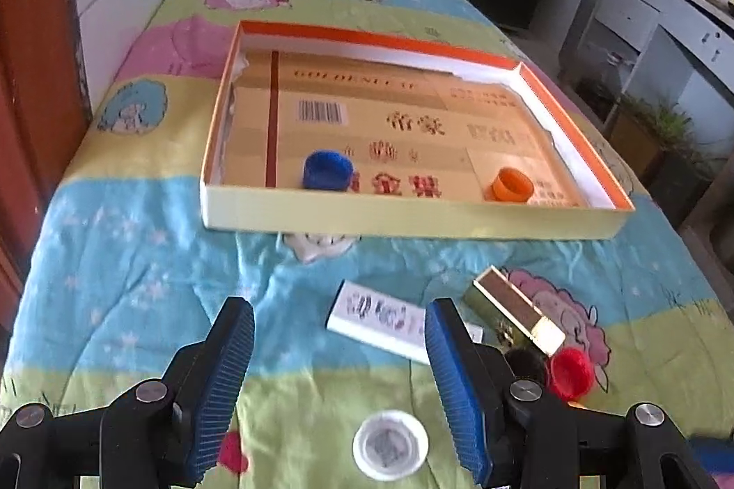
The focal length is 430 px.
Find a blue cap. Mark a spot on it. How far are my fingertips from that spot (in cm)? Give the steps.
Where the fingertips would meet: at (341, 308), depth ≈ 13.1 cm
Blue cap: at (329, 169), depth ≈ 27.4 cm
Ahead = object depth - fingertip depth = 27.4 - 13.1 = 14.3 cm
Right of the fingertips ≈ -0.8 cm
Down from the fingertips ≈ -5.2 cm
Distance = √(ahead² + right² + down²) = √(14.3² + (-0.8)² + (-5.2)²) = 15.2 cm
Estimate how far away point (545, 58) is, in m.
2.114
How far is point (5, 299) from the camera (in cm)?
29.4
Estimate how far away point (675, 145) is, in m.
1.111
